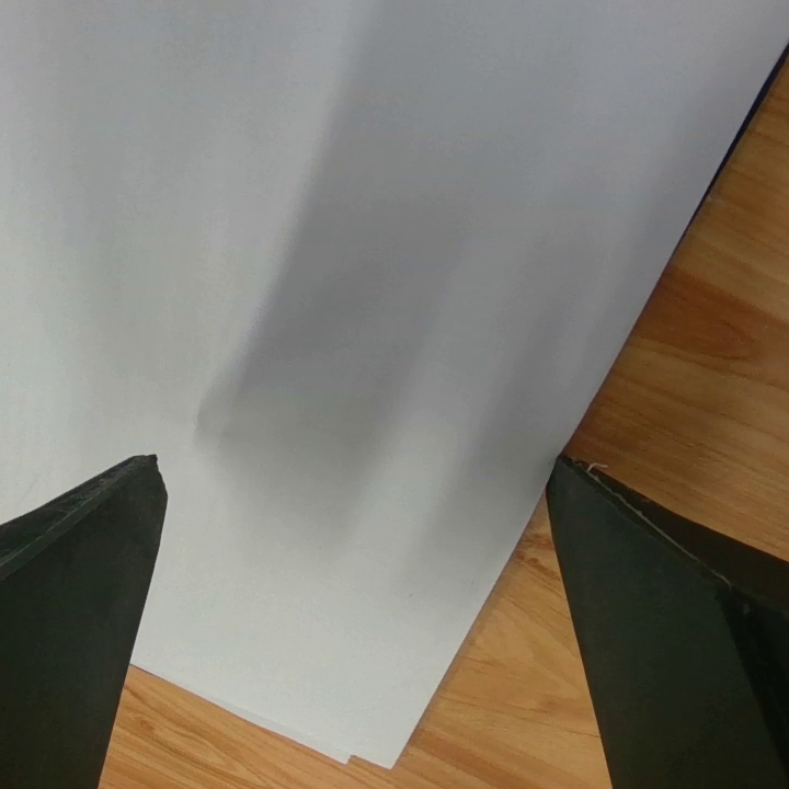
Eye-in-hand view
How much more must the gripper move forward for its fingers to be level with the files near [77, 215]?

40 mm.

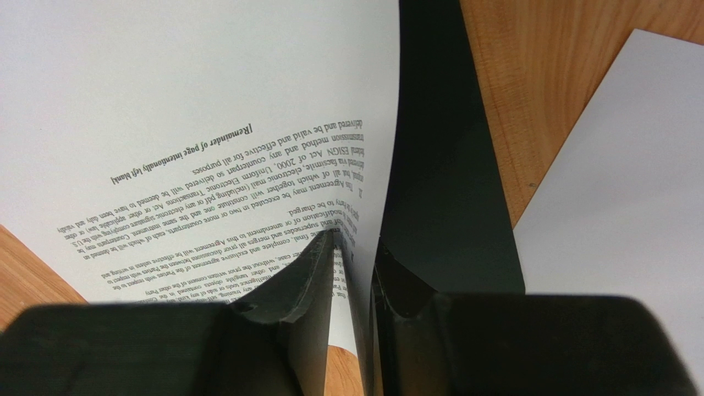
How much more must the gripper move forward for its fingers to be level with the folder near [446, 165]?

9 mm.

